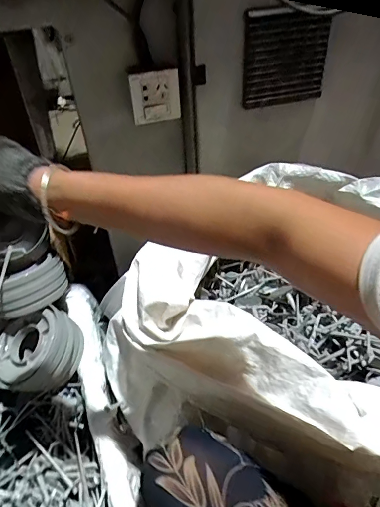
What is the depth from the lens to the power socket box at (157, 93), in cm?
67.2
